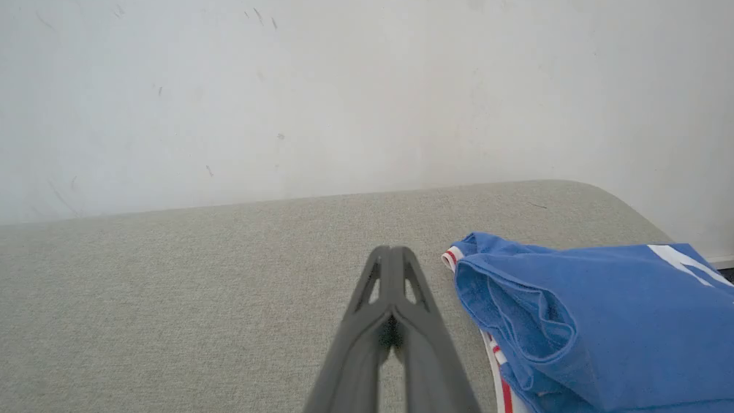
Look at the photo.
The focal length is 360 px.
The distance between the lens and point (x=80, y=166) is 60.5 cm.
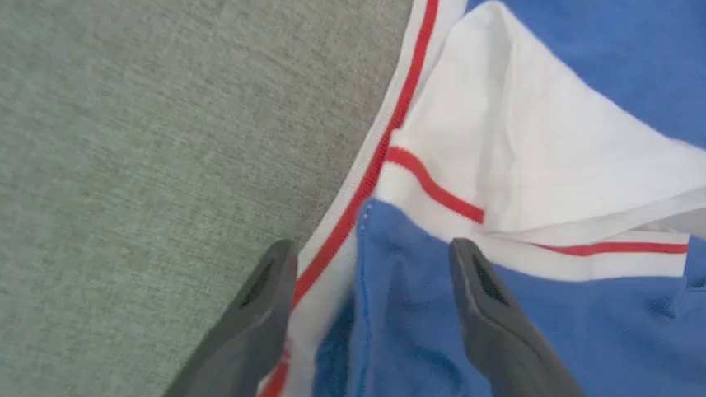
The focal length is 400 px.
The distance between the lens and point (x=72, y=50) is 9.3 cm.
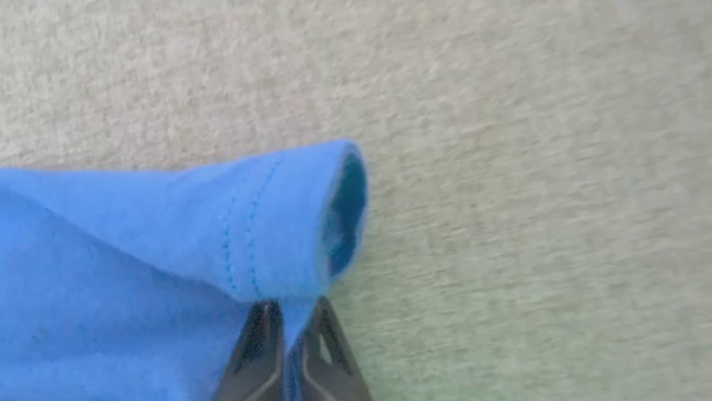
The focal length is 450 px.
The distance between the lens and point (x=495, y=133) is 11.5 cm.
